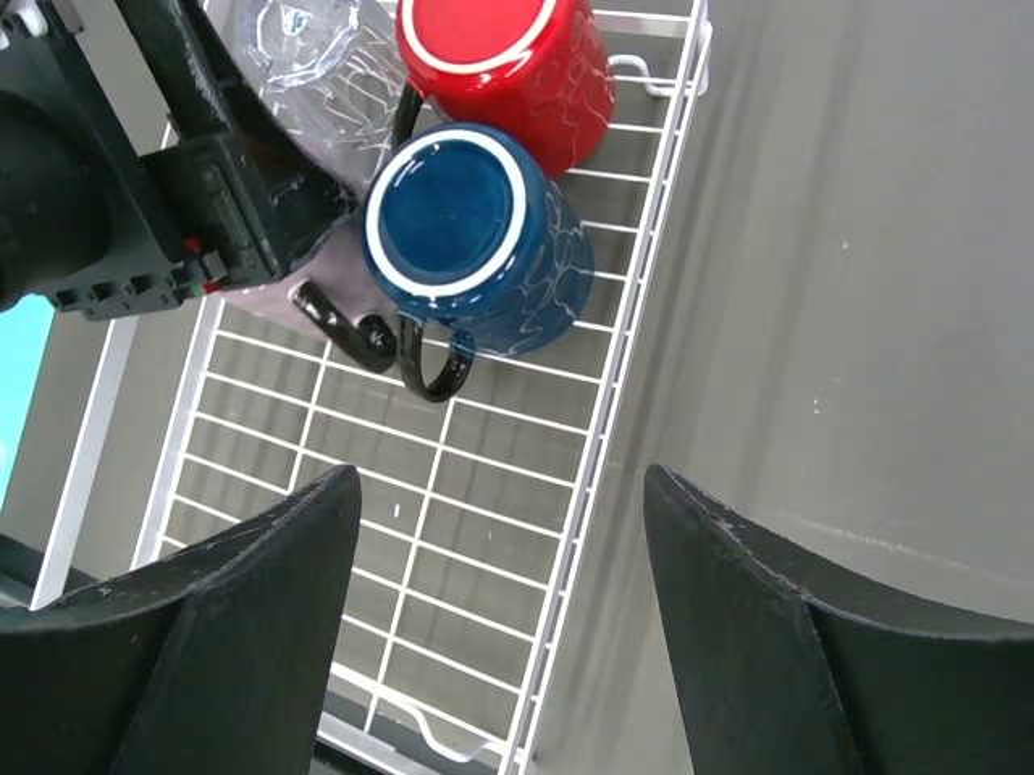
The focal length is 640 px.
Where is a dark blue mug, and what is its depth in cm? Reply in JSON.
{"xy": [470, 242], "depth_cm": 25.0}
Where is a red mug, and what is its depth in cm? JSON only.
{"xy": [501, 57], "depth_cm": 25.5}
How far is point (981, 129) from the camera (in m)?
0.317
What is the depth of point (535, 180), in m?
0.250
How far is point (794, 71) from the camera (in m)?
0.348
